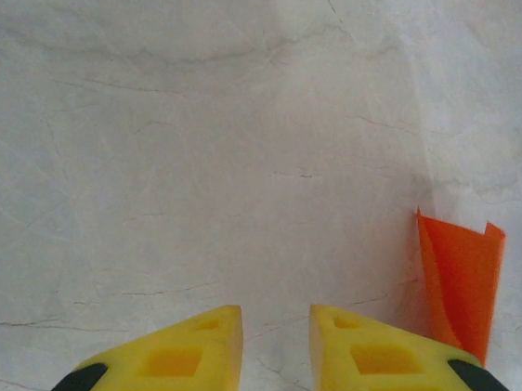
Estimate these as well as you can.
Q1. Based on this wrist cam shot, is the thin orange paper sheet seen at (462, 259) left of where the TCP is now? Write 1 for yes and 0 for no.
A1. 0

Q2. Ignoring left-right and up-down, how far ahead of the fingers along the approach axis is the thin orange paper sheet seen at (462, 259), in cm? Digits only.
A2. 12.3

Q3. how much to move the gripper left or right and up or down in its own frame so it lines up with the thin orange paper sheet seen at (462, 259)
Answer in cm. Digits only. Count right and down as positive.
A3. 12.3, 7.4

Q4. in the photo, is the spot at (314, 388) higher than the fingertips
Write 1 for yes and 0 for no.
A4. 0

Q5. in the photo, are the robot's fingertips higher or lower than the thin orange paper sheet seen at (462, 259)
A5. lower

